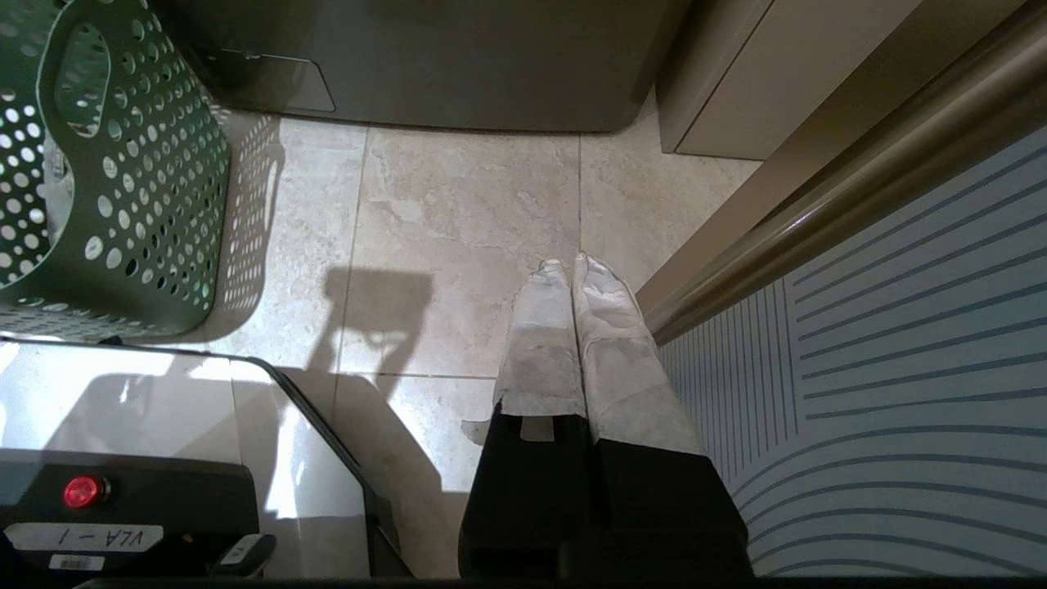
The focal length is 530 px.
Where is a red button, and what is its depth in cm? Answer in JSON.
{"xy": [85, 489], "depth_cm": 42.4}
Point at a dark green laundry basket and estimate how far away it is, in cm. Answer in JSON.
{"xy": [107, 272], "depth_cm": 49.0}
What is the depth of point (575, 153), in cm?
84.5
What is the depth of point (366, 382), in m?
0.725
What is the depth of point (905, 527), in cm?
22.5
